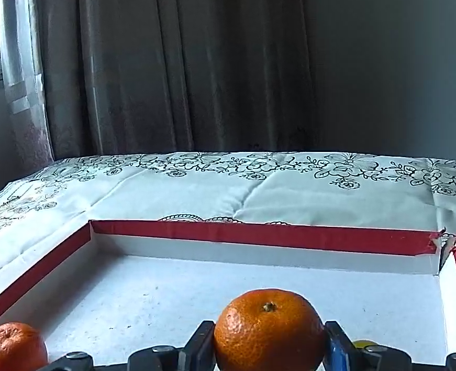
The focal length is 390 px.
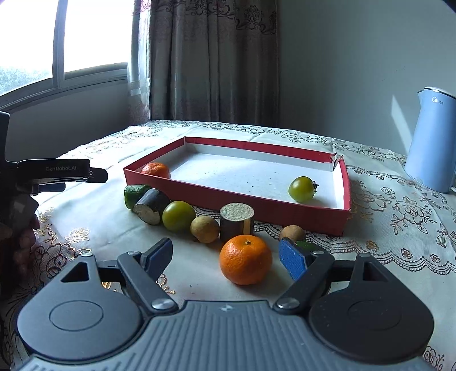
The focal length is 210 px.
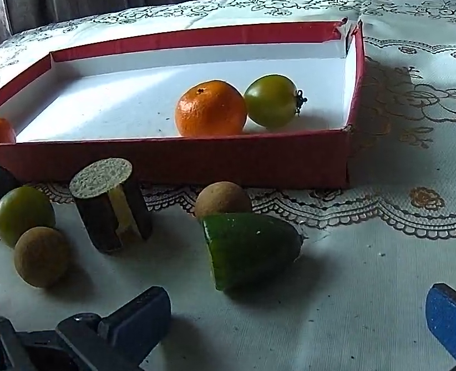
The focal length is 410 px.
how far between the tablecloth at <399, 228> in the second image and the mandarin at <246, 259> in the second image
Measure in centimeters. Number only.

23.1

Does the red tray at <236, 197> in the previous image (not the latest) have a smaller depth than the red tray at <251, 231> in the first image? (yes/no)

Yes

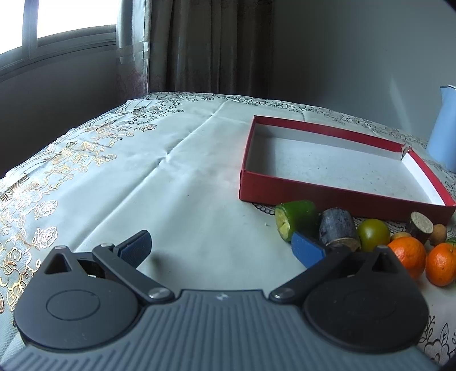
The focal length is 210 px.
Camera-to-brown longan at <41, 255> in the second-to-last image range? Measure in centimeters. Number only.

17.7

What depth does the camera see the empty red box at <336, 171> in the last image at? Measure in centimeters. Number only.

26.5

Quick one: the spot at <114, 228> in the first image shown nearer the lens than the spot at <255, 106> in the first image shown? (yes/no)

Yes

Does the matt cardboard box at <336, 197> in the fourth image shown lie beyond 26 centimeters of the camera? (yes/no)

No

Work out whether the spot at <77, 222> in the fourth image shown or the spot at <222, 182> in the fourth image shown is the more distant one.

spot at <222, 182> in the fourth image shown

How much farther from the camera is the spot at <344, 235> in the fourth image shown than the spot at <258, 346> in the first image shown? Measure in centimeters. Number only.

3.2

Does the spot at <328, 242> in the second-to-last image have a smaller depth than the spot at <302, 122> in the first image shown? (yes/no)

Yes

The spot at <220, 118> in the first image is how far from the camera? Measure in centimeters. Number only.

102.8

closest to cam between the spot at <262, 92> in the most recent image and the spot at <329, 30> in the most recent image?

spot at <329, 30> in the most recent image

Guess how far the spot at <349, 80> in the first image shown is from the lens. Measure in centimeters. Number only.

115.4

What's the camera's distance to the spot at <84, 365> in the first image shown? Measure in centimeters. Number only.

8.1

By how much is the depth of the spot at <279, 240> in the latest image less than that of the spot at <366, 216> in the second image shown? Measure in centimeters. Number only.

7.3

